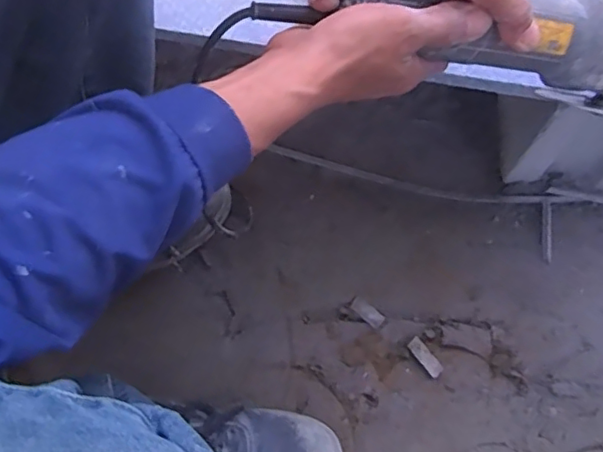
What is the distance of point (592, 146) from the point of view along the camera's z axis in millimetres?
680

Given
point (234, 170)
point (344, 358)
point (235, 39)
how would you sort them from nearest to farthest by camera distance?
point (234, 170), point (235, 39), point (344, 358)

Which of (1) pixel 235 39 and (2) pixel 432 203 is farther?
(2) pixel 432 203

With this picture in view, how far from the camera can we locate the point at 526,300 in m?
0.661

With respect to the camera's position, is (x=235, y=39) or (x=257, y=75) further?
(x=235, y=39)

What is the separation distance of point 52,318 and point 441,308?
0.466 meters

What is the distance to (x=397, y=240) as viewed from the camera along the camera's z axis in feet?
2.268

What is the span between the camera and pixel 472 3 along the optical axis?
39.0cm

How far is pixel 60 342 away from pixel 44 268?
0.038 m

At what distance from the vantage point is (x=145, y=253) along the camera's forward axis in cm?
31.9

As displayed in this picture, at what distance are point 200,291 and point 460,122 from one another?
0.395 meters

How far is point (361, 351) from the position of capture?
0.640 meters

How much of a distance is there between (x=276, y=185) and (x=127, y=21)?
0.297 metres

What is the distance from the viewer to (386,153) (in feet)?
2.429

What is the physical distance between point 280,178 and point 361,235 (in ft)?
0.407

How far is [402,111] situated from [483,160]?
125 mm

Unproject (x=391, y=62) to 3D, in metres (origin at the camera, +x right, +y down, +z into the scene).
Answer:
(0.059, -0.106, 0.379)

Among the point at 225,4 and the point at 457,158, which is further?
the point at 457,158

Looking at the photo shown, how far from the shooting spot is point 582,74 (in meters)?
0.441

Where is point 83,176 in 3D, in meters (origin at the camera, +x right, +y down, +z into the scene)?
(-0.113, -0.026, 0.301)

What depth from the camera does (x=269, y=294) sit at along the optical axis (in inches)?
26.58

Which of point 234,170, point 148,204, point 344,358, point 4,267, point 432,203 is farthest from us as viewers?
point 432,203

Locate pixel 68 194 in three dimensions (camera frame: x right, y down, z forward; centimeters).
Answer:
(-11.7, -1.6, 29.4)
